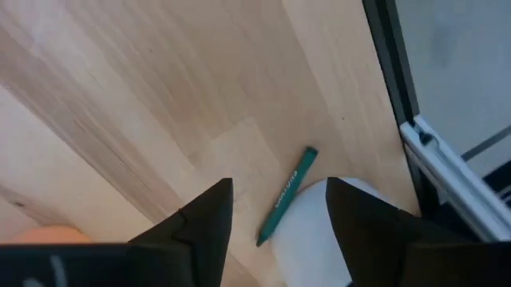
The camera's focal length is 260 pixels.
Relative to my fingertips, how far to the side is the green crayon at (x=287, y=195)? Answer in m.
Answer:
Right by 0.012 m
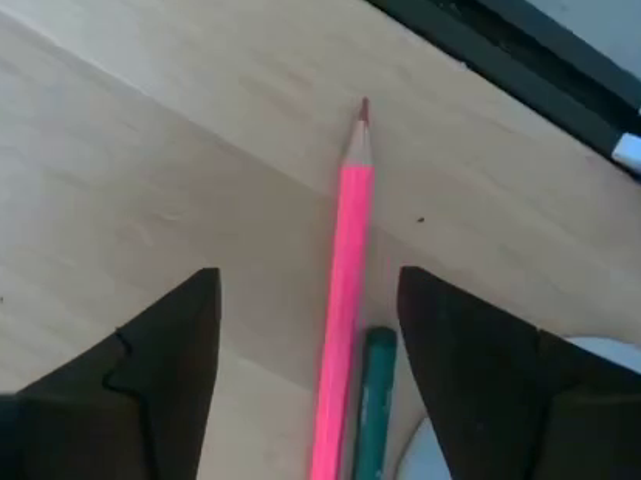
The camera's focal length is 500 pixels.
Relative to my fingertips, how far to the side is the pink pencil at (x=350, y=294)? Answer in m.
Answer:
Right by 0.011 m
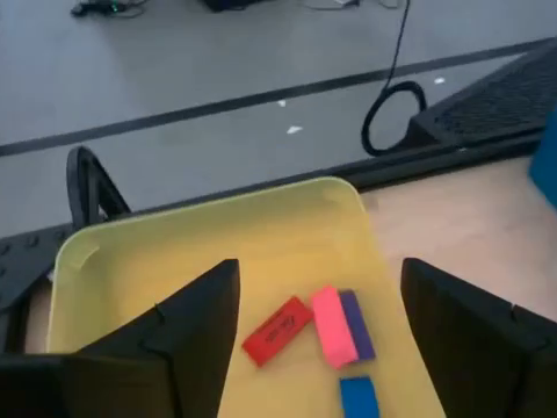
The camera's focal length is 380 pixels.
Relative to my fingertips, how far to the side is the blue eraser at (x=356, y=396)? Answer in m.
Answer:
Right by 0.030 m
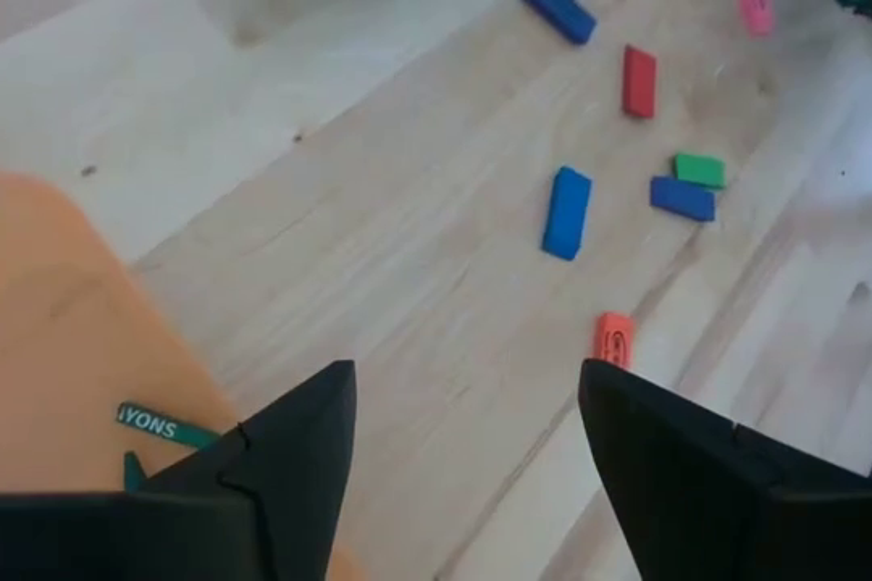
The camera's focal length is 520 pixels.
Relative to my fingertips, how far to the side is the green crayon at (x=162, y=426)? Answer in m.
Answer:
Left by 0.110 m
